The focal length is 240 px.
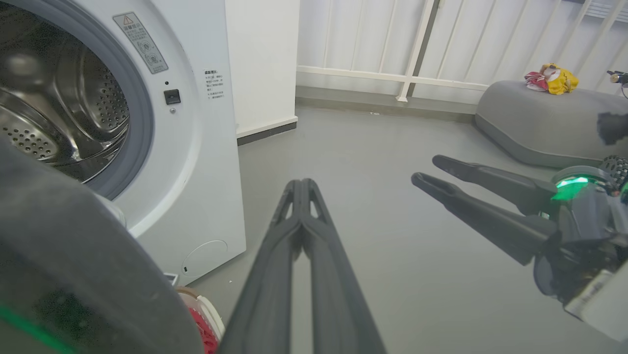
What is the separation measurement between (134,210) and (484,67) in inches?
76.01

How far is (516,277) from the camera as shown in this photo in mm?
695

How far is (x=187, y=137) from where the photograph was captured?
429 millimetres

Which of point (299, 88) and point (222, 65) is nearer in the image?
point (222, 65)

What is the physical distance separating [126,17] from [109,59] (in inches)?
2.31

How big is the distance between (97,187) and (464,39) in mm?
1824

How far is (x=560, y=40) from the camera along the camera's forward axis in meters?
1.33

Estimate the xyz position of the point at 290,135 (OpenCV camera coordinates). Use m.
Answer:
(-0.113, -0.191, 1.293)

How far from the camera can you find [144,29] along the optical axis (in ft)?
1.04

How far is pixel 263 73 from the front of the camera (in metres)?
1.11

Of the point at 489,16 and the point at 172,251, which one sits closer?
the point at 172,251

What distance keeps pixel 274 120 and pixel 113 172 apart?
95.2cm

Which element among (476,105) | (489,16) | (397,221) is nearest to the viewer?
(397,221)

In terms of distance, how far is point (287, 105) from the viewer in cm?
129.6

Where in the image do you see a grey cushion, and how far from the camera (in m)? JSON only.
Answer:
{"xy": [530, 122], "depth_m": 1.230}

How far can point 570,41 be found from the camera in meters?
1.32

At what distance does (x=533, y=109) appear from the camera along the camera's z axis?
3.969ft

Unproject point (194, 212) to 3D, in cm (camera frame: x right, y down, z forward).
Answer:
(-24.4, 8.6, 49.9)
